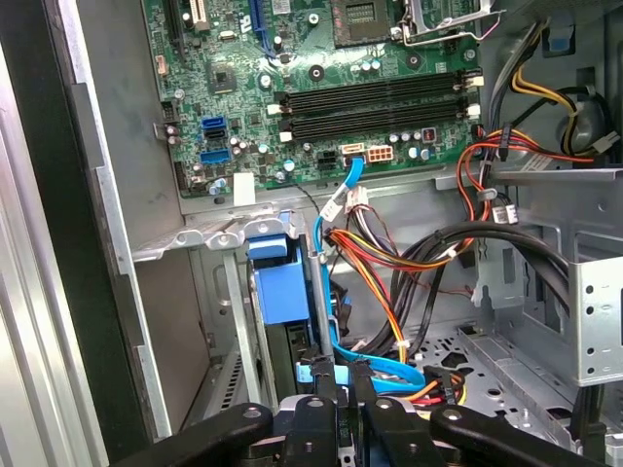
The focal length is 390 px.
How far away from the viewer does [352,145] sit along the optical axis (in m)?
0.302

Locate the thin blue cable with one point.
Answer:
(326, 293)

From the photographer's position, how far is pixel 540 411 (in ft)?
0.726

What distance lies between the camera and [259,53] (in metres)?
0.296

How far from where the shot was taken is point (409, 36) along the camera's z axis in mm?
293

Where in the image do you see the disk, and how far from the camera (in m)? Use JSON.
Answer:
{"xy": [280, 301], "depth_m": 0.178}

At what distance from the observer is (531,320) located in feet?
0.916

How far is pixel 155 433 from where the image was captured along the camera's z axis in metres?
0.173

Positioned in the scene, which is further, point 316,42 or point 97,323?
point 316,42

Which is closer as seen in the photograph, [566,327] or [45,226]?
[45,226]

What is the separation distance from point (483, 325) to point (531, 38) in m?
0.238

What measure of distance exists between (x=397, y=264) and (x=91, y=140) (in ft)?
0.659

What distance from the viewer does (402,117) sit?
30.2 centimetres

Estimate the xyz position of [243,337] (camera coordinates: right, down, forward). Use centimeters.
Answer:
(-3.2, 4.7, 18.4)

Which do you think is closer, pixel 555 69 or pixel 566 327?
pixel 566 327

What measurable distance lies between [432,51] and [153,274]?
0.868 ft

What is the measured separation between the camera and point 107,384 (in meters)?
0.163

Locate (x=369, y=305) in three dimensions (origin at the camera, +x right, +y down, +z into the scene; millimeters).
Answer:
(52, 60, 343)

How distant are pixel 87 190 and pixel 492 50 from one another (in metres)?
0.315
